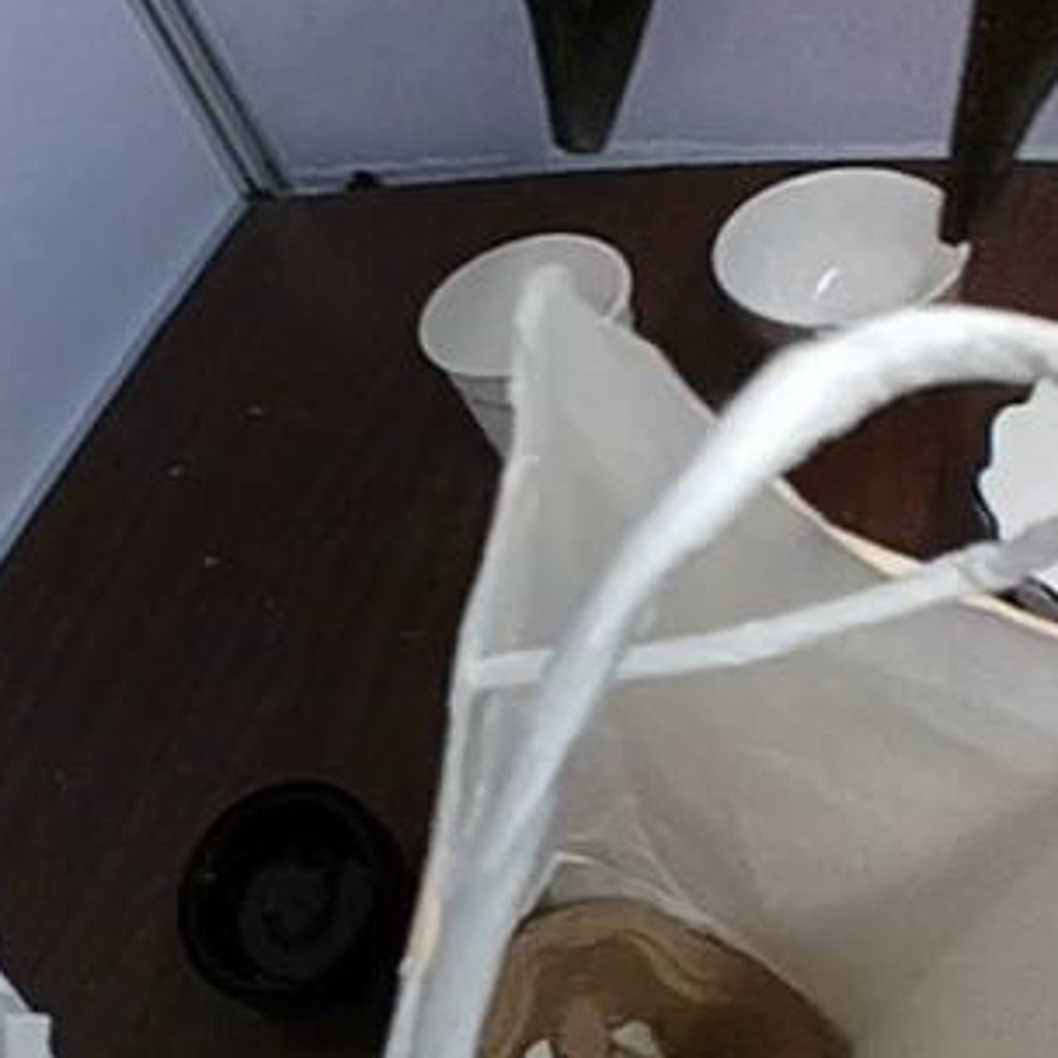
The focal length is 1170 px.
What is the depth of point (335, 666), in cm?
53.0
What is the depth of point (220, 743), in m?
0.529
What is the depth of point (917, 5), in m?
0.575
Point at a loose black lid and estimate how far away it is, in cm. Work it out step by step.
Position in the image: (294, 885)
Edge pixels: (257, 1006), (330, 785)
Apparent span = sqrt((330 - 257)^2 + (1006 - 785)^2) = 233 px
Actual span: about 8.9 cm
Distance = focal length * actual span / apparent span = 1170 * 8.9 / 233 = 44.7 cm
